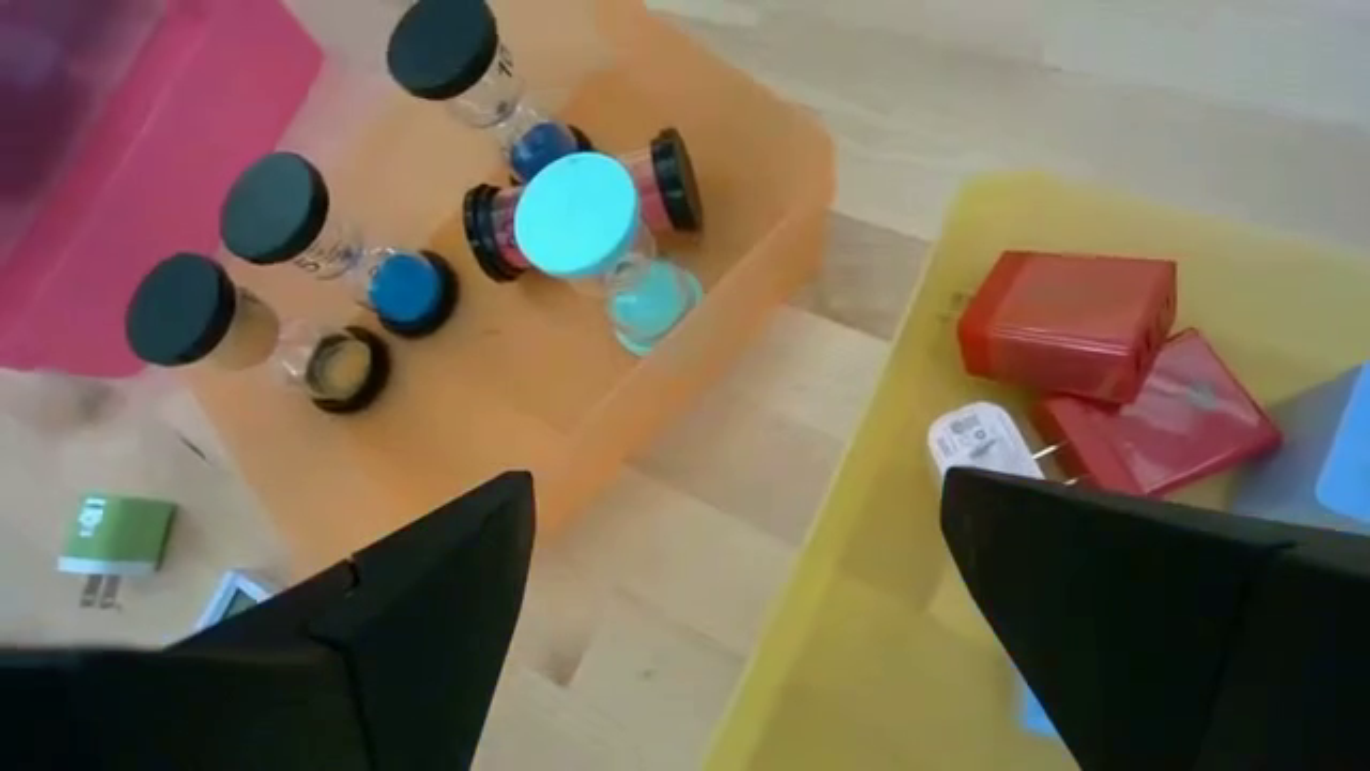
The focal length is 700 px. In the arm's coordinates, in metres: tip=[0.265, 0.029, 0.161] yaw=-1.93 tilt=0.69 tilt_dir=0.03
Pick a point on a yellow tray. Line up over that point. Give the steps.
Yellow tray: pixel (859, 579)
Where the gripper would land: (844, 543)
Gap right in the image ≈ 0.005 m
Gap up in the image ≈ -0.013 m
Image right, in the arm's axes = (cos(yaw), sin(yaw)) = (cos(-1.93), sin(-1.93)) = (-0.352, -0.936)
Image up, in the arm's axes = (-sin(yaw), cos(yaw)) = (0.936, -0.352)
Move = gap right · image right + gap up · image up = 0.005 · (-0.352, -0.936) + (-0.013) · (0.936, -0.352) = (-0.014, 0.000) m
Goal = tip + move = (0.265, 0.029) + (-0.014, 0.000) = (0.251, 0.029) m
Distance to move = √((-0.014)² + 0.000²) = 0.014 m
Lined up to begin with (within 0.02 m)? 0.014 < 0.02, so yes
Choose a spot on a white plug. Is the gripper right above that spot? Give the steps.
White plug: pixel (985, 446)
Where the gripper would land: (844, 543)
Gap right in the image ≈ 0.050 m
Gap up in the image ≈ 0.028 m
Image right, in the arm's axes = (cos(yaw), sin(yaw)) = (cos(-1.93), sin(-1.93)) = (-0.352, -0.936)
Image up, in the arm's axes = (-sin(yaw), cos(yaw)) = (0.936, -0.352)
Move = gap right · image right + gap up · image up = 0.050 · (-0.352, -0.936) + 0.028 · (0.936, -0.352) = (0.009, -0.057) m
Goal = tip + move = (0.265, 0.029) + (0.009, -0.057) = (0.274, -0.028) m
Distance to move = √(0.009² + (-0.057)²) = 0.058 m
Lined up (within 0.02 m)? 0.058 ≥ 0.02, so no
